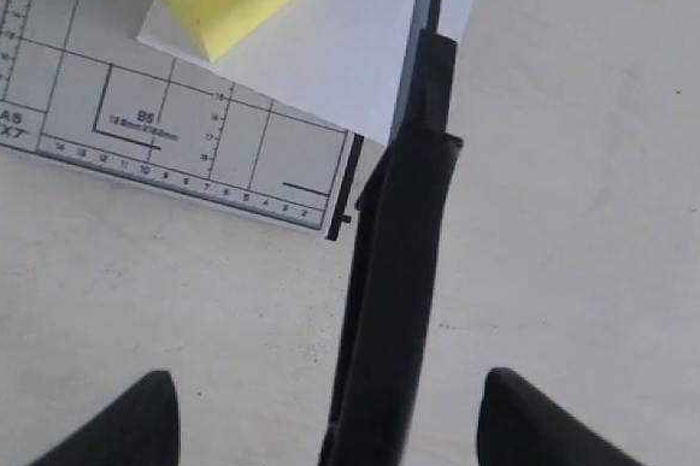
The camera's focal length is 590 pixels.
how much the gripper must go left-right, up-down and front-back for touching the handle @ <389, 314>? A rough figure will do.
I'd say 10 mm to the right, 27 mm up and 11 mm back.

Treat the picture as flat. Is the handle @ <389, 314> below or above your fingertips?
In the picture, the handle @ <389, 314> is above the fingertips.

